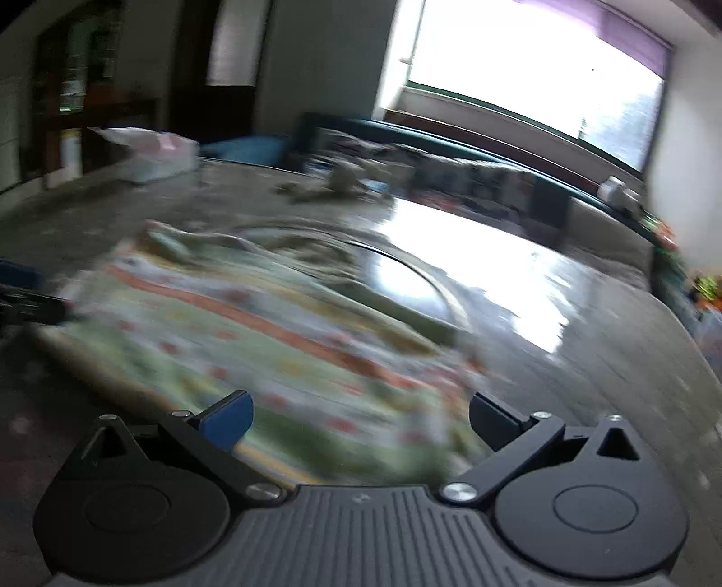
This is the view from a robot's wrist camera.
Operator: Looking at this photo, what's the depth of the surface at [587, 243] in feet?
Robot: 4.7
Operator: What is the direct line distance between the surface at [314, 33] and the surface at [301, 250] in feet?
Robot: 6.5
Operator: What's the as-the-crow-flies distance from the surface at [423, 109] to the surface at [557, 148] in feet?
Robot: 3.4
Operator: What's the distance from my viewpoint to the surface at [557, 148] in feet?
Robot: 6.3
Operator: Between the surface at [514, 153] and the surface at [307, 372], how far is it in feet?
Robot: 7.0
